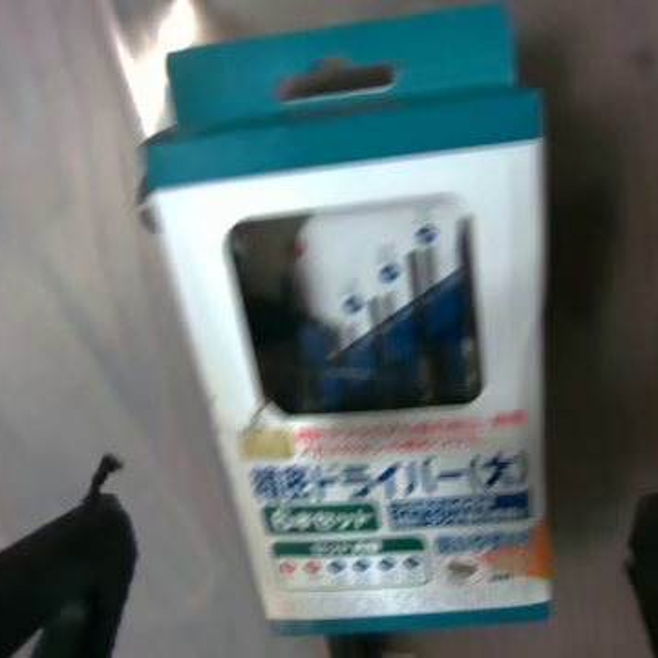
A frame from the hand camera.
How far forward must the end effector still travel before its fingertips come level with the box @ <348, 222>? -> That'd be 4.3 centimetres.
